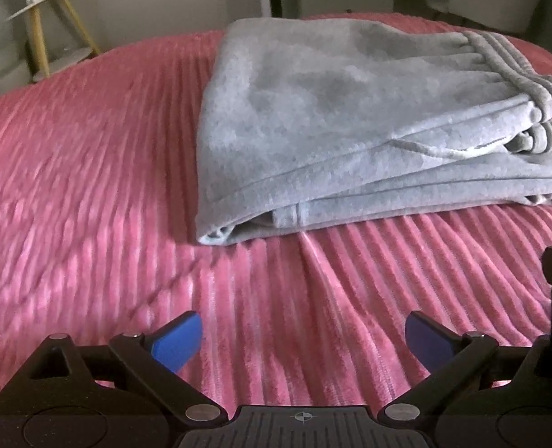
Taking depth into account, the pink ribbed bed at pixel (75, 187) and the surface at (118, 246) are 4.0 in apart.
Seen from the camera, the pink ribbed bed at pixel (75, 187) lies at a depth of 10.9 in.
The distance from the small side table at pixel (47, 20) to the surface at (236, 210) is 87.3 in.
